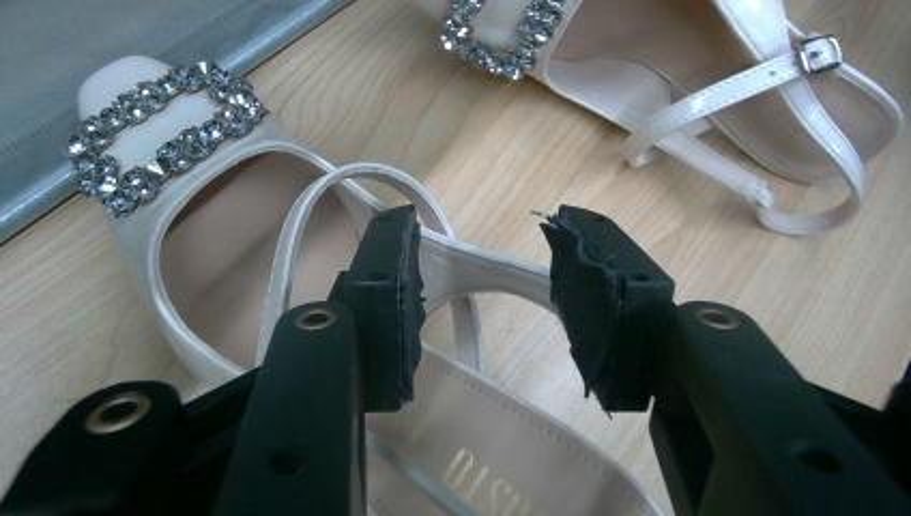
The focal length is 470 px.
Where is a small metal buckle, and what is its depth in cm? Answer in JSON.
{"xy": [817, 48], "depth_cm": 17.9}
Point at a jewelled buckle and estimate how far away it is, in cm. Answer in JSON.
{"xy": [125, 190], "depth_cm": 15.4}
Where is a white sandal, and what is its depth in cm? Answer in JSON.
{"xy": [675, 65], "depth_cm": 21.7}
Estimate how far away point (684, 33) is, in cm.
20.7
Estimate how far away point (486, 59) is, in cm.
18.9
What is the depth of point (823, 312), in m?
0.217
